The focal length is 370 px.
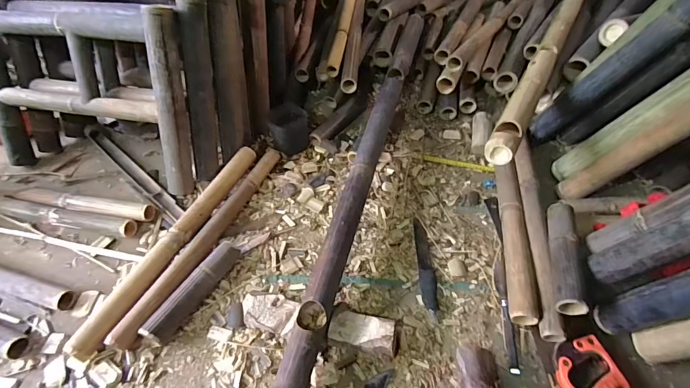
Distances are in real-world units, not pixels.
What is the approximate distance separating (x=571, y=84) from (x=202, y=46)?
1.026 metres

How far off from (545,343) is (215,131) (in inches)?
38.95

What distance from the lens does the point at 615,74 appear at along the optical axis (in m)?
0.874

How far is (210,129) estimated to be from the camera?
1071mm

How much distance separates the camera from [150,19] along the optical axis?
2.869ft

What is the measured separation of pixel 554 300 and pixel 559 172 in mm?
430

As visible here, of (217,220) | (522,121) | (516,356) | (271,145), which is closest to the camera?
(516,356)

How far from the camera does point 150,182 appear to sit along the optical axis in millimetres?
1100

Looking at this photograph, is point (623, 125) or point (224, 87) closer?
point (623, 125)

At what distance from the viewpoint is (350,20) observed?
56.37 inches

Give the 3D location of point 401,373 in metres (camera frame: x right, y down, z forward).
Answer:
(0.113, 0.358, 0.730)

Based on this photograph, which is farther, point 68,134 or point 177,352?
point 68,134

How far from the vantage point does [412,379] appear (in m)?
0.721

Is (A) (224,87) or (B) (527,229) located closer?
(B) (527,229)

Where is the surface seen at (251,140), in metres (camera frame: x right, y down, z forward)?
(-0.311, -0.180, 1.220)

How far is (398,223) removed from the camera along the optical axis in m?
0.973

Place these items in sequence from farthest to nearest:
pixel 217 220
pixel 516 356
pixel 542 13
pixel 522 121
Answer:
pixel 542 13 > pixel 217 220 > pixel 522 121 > pixel 516 356

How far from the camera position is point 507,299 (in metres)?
0.778

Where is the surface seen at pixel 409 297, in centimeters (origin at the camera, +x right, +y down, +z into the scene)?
(14.6, 23.5, 83.3)

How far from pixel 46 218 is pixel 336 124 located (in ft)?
2.892

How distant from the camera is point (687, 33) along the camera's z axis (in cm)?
77.0

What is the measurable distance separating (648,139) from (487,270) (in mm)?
438

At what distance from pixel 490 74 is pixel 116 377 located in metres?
1.312
